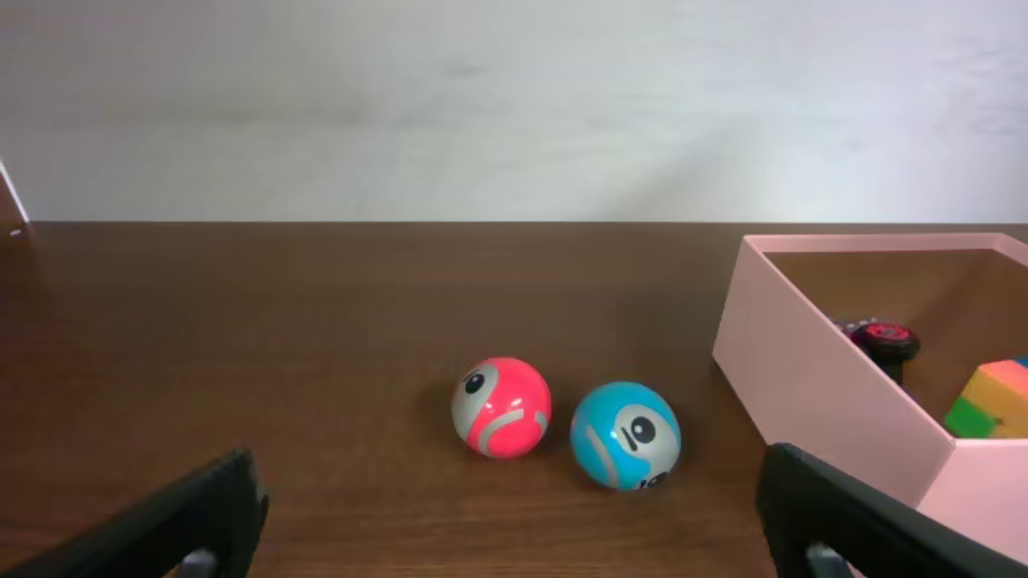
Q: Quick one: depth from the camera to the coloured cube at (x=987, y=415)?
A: 311 mm.
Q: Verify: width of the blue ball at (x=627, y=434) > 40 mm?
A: Yes.
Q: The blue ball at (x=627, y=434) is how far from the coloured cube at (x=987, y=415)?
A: 231 mm.
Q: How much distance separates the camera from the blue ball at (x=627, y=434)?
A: 267 mm.
